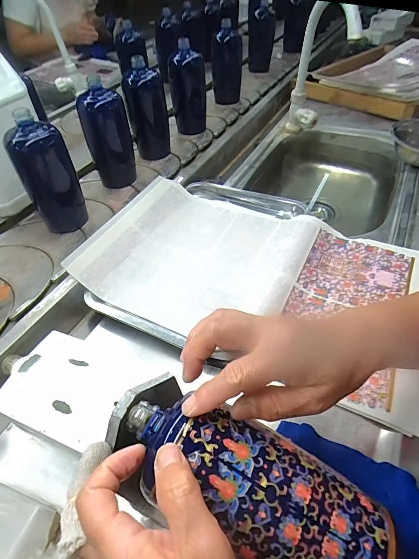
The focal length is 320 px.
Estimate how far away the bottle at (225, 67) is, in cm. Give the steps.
Edge pixels: (226, 17), (226, 105)
Actual size: about 24.4 cm
Size in pixels = 105 - 17 = 88 px
Distance = focal length * actual size / size in pixels = 320 * 24.4 / 88 = 88.7 cm
